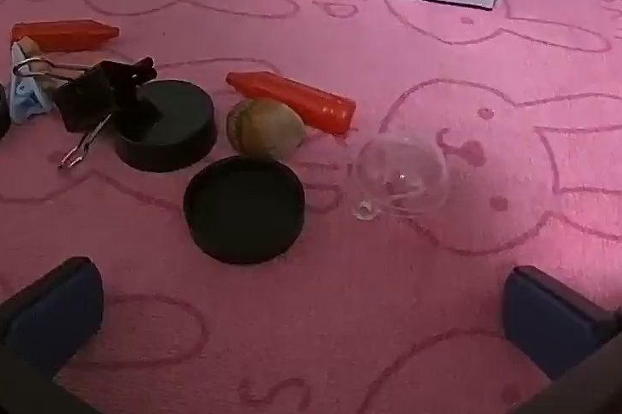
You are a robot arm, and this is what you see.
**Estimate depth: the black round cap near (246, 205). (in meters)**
0.176m

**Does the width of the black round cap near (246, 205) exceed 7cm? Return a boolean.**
false

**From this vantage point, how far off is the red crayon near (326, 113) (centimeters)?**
20.2cm

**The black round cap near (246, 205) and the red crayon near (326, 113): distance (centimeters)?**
4.4cm

